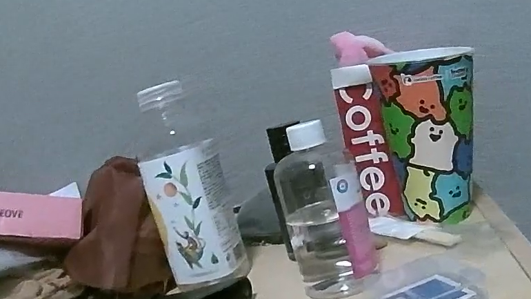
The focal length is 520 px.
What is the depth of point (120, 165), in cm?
42.2
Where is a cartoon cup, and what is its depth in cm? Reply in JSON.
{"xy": [427, 96], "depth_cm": 39.5}
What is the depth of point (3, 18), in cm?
58.9
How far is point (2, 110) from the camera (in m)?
0.629
